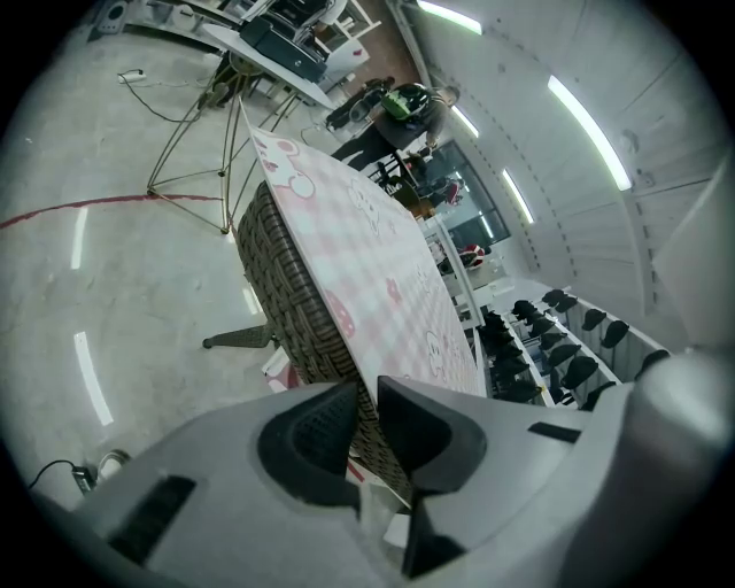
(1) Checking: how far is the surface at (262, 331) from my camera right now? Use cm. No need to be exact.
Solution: About 28 cm from the camera.
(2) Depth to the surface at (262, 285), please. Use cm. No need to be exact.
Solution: About 10 cm from the camera.
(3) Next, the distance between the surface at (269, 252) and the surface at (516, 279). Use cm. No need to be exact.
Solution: approx 567 cm
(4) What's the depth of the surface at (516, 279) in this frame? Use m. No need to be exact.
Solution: Maybe 3.91 m.
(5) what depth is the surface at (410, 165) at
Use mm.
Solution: Approximately 2093 mm.
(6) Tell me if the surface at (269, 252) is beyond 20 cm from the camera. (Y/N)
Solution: N
